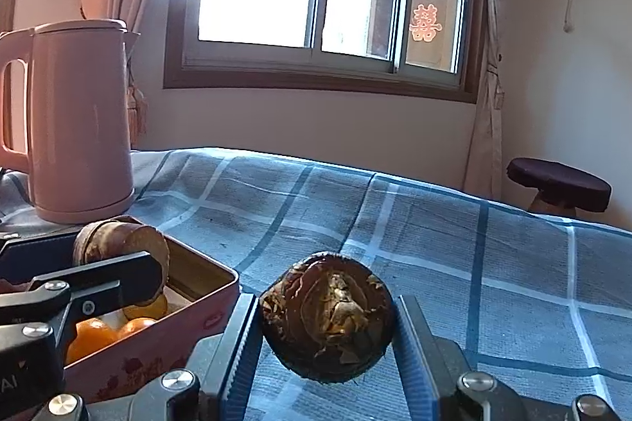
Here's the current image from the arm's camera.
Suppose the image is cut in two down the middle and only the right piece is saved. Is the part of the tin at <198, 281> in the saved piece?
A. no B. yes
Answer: A.
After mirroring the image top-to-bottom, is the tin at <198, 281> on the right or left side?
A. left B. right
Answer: A.
